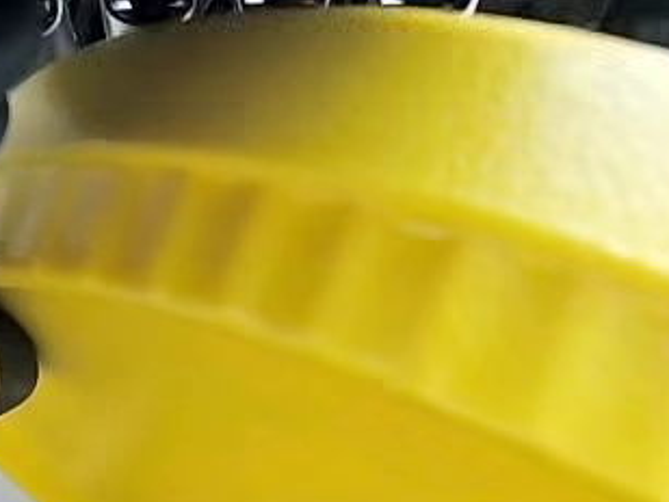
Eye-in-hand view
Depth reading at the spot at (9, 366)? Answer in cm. 9.8
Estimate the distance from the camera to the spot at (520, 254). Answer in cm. 6.5
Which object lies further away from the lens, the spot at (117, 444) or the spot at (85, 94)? spot at (117, 444)
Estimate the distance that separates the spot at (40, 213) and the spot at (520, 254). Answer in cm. 5.7
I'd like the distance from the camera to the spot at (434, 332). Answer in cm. 6.5
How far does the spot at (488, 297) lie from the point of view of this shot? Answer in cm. 6.5
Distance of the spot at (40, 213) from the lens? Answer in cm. 8.3
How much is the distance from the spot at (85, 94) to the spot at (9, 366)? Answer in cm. 4.4
